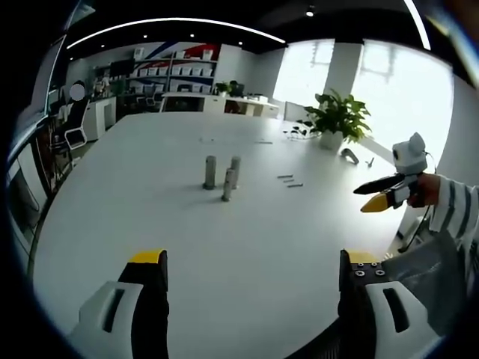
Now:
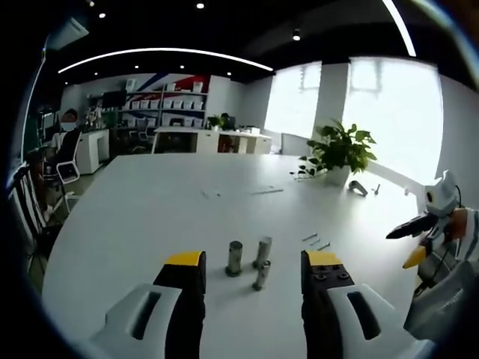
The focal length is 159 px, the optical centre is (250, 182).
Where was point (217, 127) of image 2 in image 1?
[225, 93]
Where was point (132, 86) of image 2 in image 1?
[140, 54]
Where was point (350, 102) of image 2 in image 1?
[360, 81]
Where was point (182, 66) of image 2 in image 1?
[192, 35]
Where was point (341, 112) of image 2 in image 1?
[350, 89]
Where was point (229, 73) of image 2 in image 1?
[240, 43]
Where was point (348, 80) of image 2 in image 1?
[360, 60]
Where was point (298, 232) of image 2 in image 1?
[275, 171]
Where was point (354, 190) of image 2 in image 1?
[346, 157]
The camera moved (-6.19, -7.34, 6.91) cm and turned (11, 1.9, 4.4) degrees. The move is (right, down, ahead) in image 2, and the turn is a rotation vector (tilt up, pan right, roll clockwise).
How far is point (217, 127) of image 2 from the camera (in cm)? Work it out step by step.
Same point in image 1: (225, 93)
Lens distortion: too large to triangulate
Estimated depth ~ 314.8 cm
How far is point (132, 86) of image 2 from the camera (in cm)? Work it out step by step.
Same point in image 1: (140, 54)
Lens distortion: too large to triangulate
Estimated depth ~ 329.4 cm
